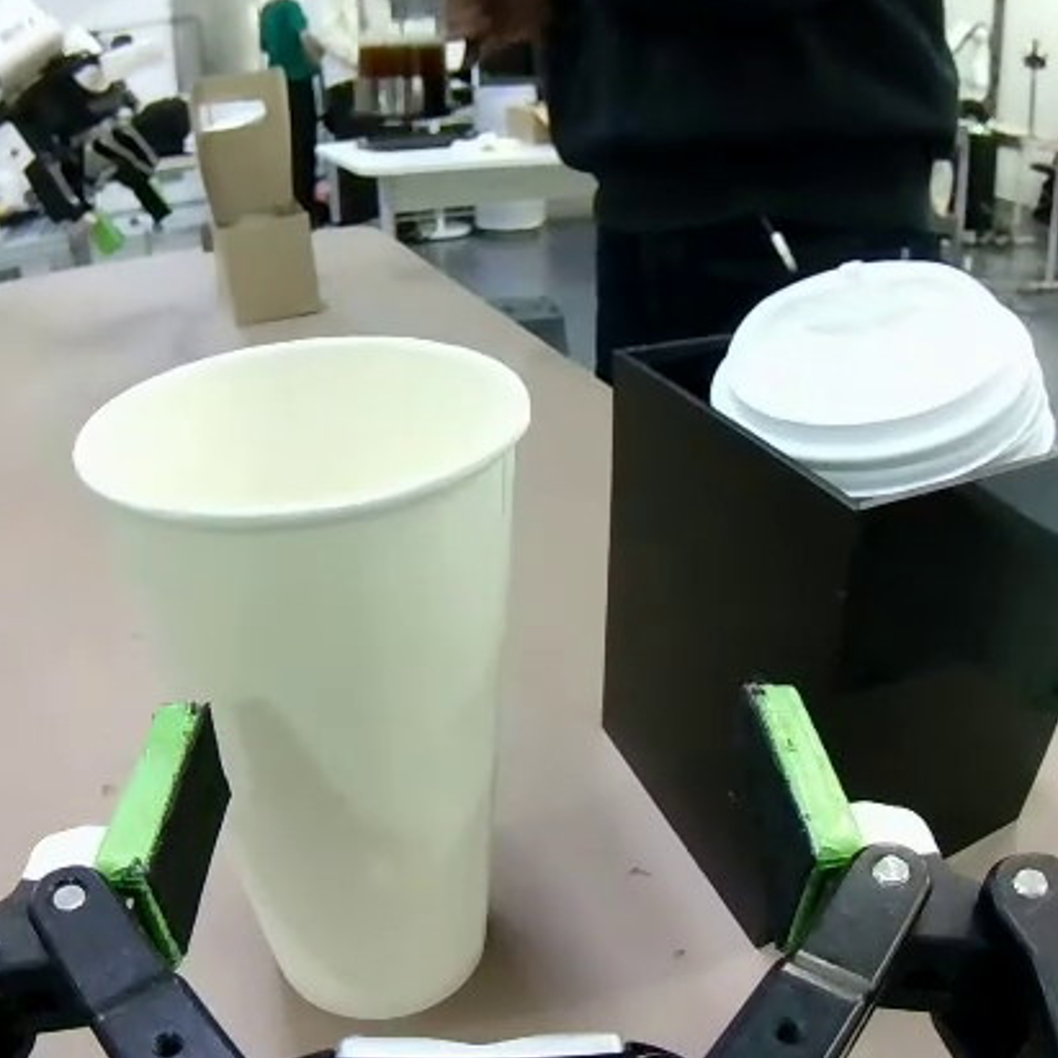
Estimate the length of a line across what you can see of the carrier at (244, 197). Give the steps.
Physical size ≈ 8.0 cm
Opposite edges: (209, 204), (291, 190)
Size in pixels = sqrt((291 - 209)^2 + (204 - 190)^2) = 83 px
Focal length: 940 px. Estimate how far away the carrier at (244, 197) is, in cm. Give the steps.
Distance from the camera = focal length * physical size / size in pixels = 940 * 8.0 / 83 = 90.6 cm
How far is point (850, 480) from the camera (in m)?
0.20
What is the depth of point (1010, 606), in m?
0.20
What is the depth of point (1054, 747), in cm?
28.6
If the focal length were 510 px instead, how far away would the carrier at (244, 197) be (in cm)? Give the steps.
Distance from the camera = focal length * physical size / size in pixels = 510 * 8.0 / 83 = 49.2 cm
